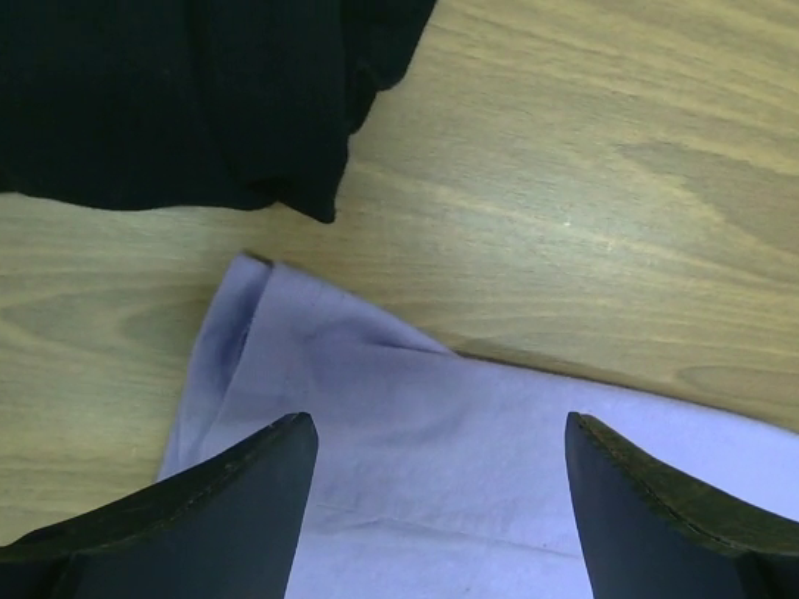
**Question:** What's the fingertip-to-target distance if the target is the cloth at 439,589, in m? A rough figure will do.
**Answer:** 0.09

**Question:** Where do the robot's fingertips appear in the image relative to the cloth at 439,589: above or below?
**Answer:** above

